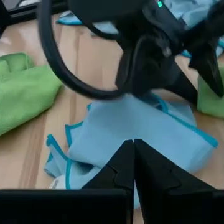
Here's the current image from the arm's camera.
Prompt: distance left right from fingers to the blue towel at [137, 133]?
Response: 0.016m right.

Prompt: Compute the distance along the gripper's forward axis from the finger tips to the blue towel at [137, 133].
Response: 0.103m.

